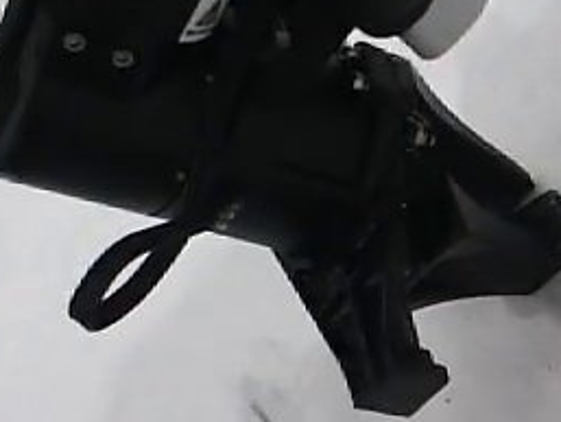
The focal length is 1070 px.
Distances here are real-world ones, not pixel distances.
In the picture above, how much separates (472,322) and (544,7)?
12.6cm

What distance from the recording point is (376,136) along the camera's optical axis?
0.27 m

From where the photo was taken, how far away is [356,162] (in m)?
0.27

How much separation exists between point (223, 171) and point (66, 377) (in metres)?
0.29

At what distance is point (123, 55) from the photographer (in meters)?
0.23

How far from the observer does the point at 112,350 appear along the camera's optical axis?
0.50 meters

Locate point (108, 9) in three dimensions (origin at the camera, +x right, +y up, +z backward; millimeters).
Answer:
(-34, 40, -220)

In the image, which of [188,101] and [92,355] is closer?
[188,101]

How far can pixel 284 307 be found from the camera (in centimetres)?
43.8

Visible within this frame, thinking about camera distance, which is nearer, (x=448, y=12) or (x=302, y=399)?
(x=448, y=12)

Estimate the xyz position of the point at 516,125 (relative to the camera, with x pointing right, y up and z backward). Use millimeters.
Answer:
(88, 32, -392)

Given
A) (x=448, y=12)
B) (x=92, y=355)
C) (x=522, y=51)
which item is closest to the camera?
(x=448, y=12)

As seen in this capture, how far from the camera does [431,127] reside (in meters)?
0.31

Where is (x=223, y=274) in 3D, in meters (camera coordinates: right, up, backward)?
(-0.025, -0.028, -0.470)

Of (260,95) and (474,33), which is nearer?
(260,95)

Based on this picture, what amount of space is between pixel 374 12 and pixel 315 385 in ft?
0.66

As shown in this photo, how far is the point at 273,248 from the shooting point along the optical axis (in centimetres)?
28.7

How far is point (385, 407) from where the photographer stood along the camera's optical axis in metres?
0.28

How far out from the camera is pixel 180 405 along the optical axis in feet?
1.50

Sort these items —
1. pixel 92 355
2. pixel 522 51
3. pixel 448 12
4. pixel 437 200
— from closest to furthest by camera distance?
pixel 448 12 → pixel 437 200 → pixel 522 51 → pixel 92 355

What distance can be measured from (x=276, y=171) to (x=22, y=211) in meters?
0.37

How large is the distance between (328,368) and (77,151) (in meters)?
0.20

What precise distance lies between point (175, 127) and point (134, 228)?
28.6 cm
